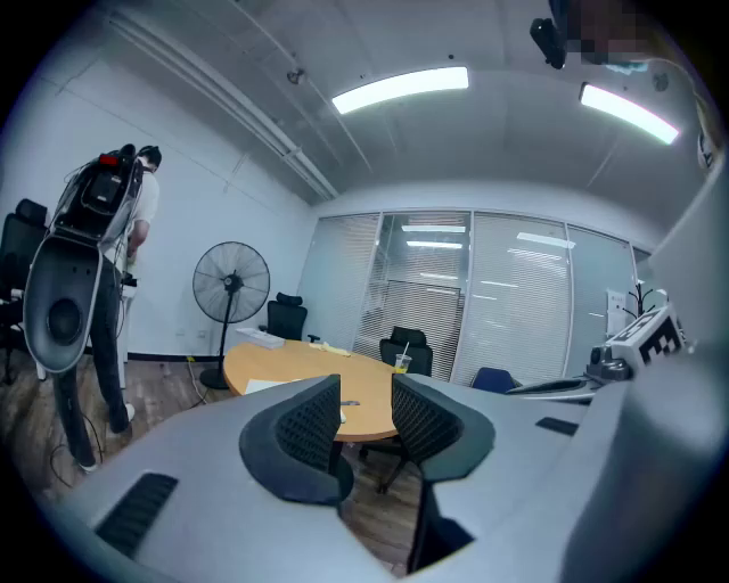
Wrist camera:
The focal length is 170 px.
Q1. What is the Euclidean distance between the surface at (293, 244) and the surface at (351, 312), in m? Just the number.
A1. 1.47

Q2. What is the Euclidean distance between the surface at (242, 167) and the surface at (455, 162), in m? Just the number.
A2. 2.75

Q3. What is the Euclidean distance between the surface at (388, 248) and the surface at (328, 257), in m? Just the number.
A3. 0.86

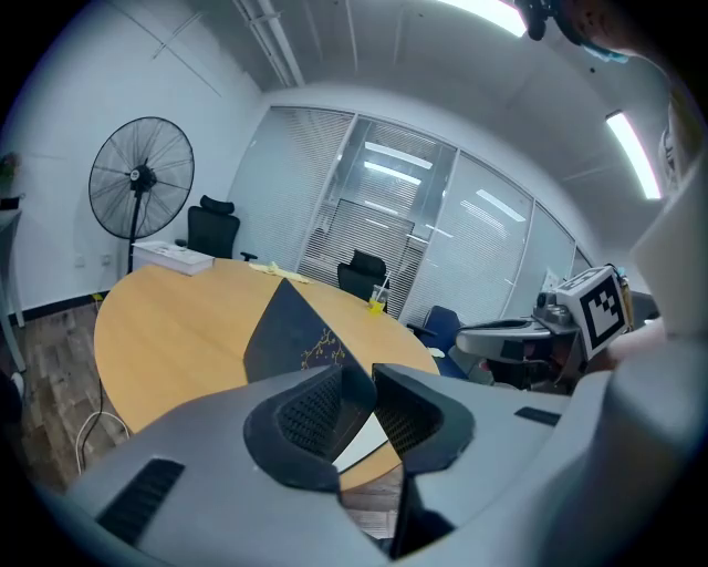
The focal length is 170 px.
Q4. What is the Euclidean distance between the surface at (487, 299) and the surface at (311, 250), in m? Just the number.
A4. 1.84

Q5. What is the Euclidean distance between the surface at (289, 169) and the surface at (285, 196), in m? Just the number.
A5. 0.29

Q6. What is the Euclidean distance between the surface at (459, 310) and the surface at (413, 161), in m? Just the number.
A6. 1.54

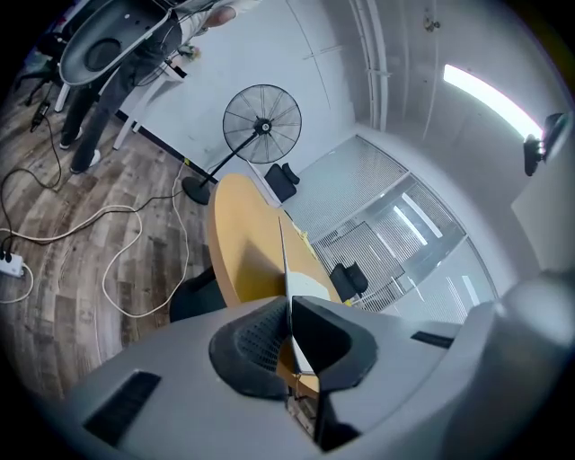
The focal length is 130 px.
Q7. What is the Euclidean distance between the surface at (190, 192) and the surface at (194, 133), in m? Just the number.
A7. 0.75

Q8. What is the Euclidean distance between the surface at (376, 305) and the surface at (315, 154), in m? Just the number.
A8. 2.28

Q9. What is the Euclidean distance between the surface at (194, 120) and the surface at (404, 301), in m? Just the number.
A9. 3.01

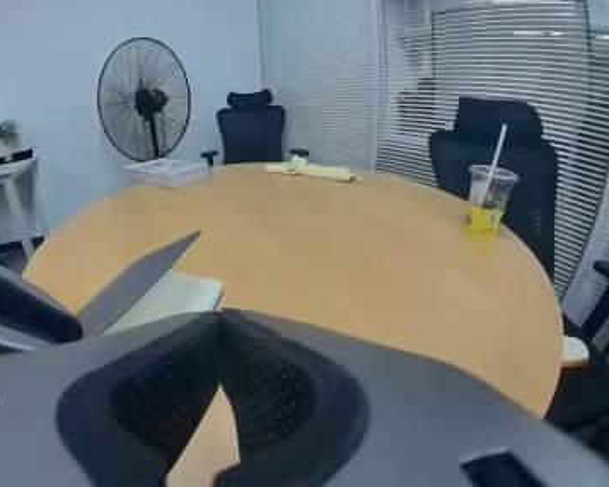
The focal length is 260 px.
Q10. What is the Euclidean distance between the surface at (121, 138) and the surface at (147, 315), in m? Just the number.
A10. 1.50

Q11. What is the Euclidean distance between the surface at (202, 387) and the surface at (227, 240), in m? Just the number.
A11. 0.36

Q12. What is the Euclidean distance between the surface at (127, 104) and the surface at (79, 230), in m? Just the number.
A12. 1.24

